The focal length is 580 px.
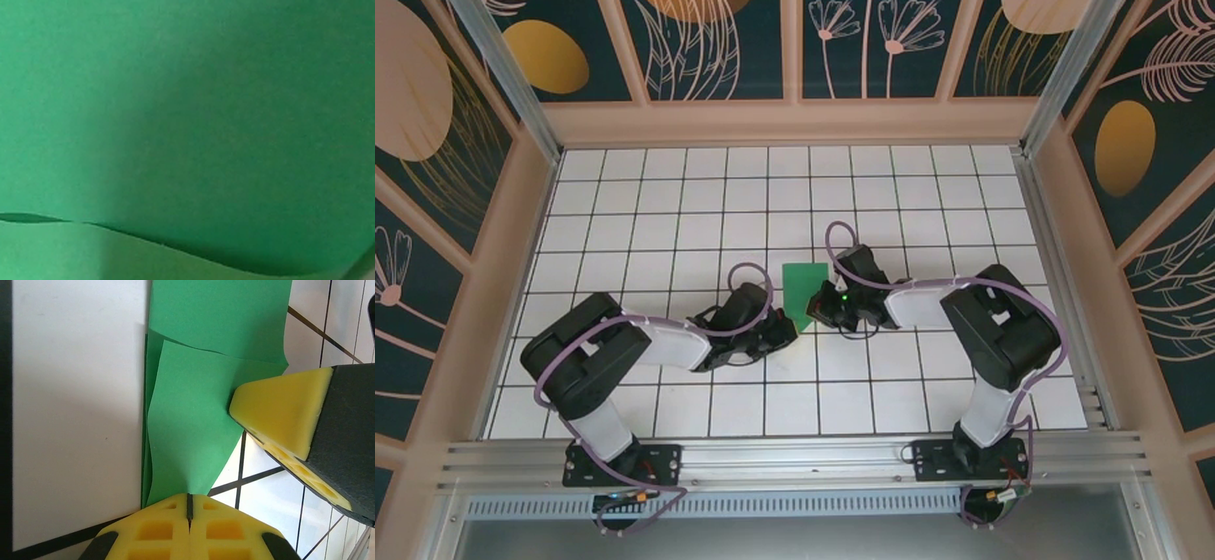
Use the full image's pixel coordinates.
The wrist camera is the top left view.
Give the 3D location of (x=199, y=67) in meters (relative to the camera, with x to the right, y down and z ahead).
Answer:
(0.001, -0.009, 0.070)

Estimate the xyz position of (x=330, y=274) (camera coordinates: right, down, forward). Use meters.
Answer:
(0.016, 0.015, 0.069)

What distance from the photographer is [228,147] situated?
2.80 inches

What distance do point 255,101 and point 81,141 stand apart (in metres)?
0.030

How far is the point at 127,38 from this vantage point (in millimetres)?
75

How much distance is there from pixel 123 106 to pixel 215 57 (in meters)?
0.017

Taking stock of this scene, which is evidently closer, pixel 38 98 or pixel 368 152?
pixel 368 152

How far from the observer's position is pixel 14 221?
102 mm

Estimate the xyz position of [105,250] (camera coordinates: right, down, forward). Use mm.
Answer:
(-13, 17, 89)

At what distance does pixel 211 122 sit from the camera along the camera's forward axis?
2.80 inches

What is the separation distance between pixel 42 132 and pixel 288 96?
42 millimetres

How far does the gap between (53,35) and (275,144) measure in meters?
0.037

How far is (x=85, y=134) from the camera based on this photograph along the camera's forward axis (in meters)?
0.085

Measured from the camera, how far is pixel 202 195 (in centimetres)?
7.5

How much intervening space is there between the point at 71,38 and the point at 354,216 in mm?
44

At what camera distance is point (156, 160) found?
3.08 inches

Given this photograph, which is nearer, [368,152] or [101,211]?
[368,152]

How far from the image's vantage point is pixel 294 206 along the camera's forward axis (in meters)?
0.069

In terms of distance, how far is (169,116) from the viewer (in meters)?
0.075
